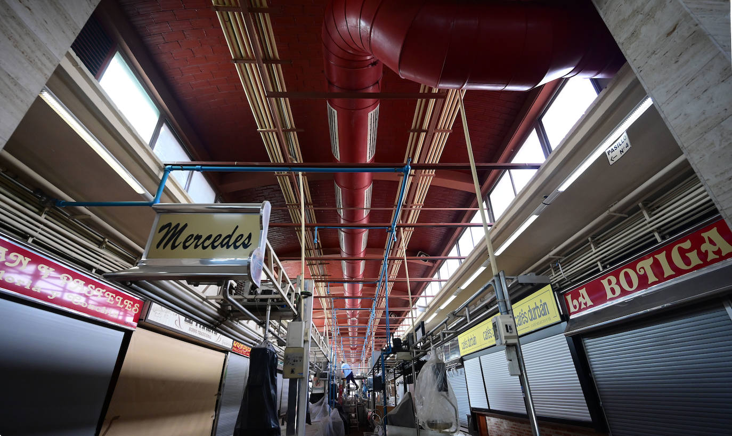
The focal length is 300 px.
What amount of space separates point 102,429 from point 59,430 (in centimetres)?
74

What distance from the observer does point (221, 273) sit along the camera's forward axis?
92.9 inches

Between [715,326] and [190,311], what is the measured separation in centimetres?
578

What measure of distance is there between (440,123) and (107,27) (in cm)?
499

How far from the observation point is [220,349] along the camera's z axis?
7562 millimetres

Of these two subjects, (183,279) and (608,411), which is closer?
(183,279)

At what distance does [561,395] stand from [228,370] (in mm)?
7518

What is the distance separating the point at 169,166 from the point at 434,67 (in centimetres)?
354

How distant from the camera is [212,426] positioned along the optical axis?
22.7ft

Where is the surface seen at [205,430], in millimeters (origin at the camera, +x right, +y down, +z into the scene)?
(-3564, 4739, 6648)

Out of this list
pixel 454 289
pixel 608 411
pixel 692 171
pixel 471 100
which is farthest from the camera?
pixel 454 289

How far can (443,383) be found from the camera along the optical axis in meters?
4.54

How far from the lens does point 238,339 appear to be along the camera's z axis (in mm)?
4875

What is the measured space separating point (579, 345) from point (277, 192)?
285 inches

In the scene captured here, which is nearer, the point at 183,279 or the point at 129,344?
the point at 183,279

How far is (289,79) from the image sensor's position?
557 centimetres

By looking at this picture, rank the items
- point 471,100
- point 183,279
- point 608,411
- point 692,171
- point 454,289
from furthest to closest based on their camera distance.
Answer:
point 454,289
point 471,100
point 608,411
point 692,171
point 183,279

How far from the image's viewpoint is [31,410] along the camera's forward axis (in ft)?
10.8

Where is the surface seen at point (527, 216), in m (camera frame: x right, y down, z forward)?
(2.57, -0.03, 4.75)

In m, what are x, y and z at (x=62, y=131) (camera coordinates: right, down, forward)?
(-3.05, -0.86, 2.99)

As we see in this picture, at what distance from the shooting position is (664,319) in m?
3.64

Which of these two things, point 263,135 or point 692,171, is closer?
point 692,171

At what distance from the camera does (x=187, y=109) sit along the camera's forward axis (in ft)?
19.3
